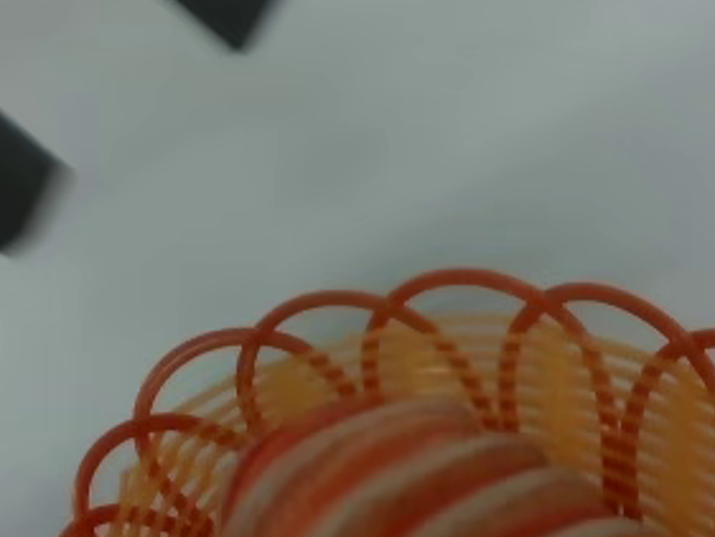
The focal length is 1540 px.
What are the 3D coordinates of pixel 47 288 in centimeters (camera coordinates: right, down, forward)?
(-9.6, 0.6, 47.0)

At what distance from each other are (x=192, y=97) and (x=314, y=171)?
2.81 inches

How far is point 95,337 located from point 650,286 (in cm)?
16.0

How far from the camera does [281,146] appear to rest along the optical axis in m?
0.489

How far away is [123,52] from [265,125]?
0.289ft

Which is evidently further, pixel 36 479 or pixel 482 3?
pixel 482 3

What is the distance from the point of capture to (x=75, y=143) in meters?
0.526

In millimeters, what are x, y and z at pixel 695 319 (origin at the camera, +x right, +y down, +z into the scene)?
(83, 13, 386)

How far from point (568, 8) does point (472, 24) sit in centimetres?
3.1

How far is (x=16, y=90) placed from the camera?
56.3 centimetres

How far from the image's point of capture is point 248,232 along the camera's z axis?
462 mm

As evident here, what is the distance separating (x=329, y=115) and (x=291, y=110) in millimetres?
15

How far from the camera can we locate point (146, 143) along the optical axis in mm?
513

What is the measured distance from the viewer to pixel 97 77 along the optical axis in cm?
55.2

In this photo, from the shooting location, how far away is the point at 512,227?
42.9 cm

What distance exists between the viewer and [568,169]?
0.440 m

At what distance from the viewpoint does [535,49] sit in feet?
1.595

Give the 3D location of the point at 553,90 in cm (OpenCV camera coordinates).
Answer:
(5.9, -5.3, 46.9)

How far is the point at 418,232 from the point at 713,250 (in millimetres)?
83
